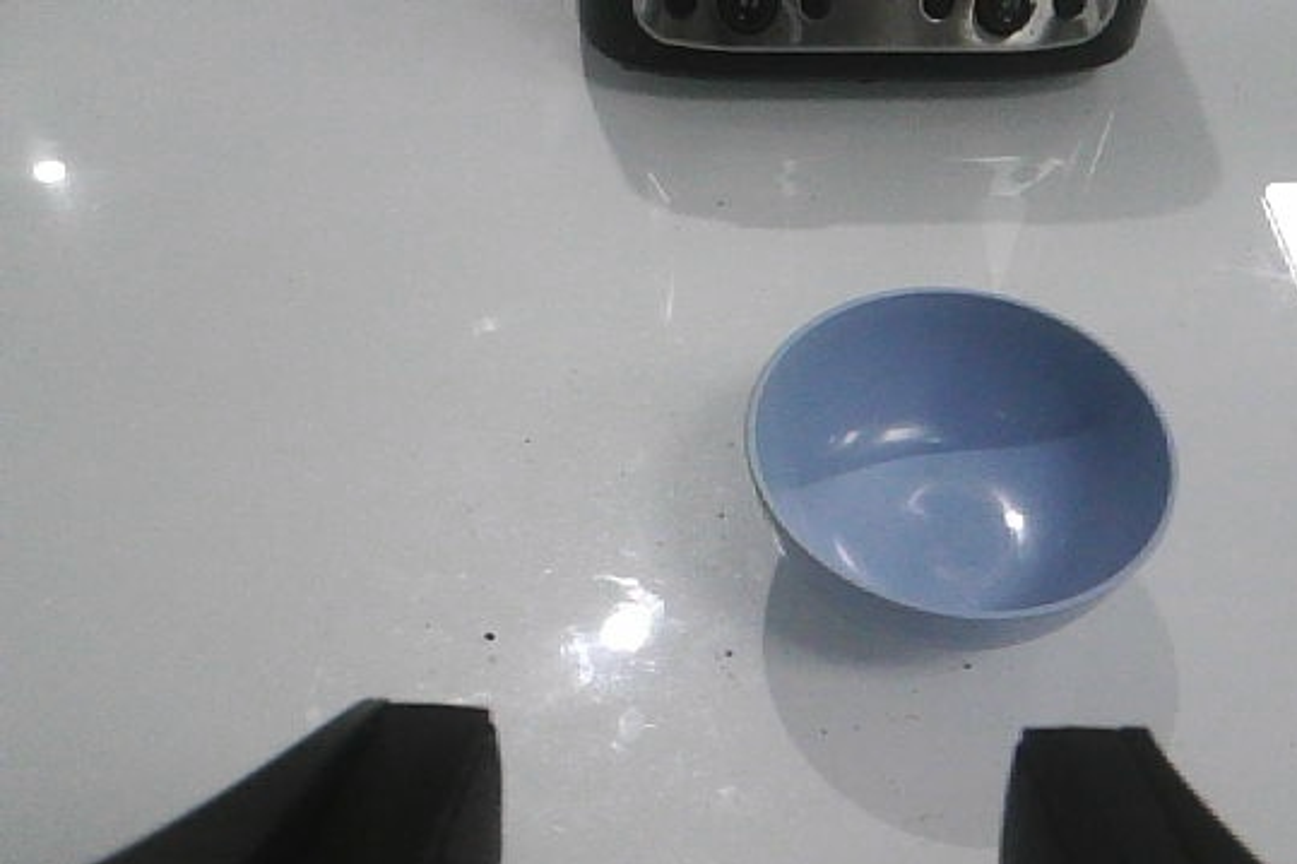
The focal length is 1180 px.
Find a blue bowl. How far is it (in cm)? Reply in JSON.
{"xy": [958, 458], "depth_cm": 43.3}
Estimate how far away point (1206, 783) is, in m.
0.366
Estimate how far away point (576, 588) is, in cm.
39.8
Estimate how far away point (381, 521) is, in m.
0.411
